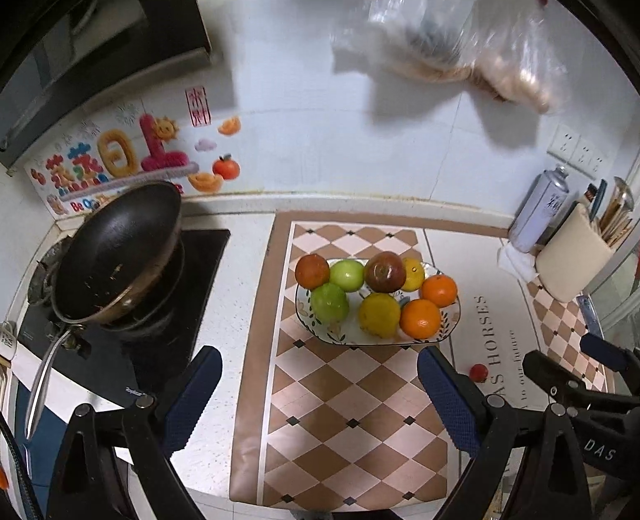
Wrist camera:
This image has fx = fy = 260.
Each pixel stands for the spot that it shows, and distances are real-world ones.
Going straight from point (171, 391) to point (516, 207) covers 73.3 centimetres.
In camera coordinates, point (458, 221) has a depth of 55.1 centimetres.
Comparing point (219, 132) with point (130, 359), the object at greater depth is point (219, 132).
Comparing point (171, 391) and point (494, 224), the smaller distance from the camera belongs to point (171, 391).
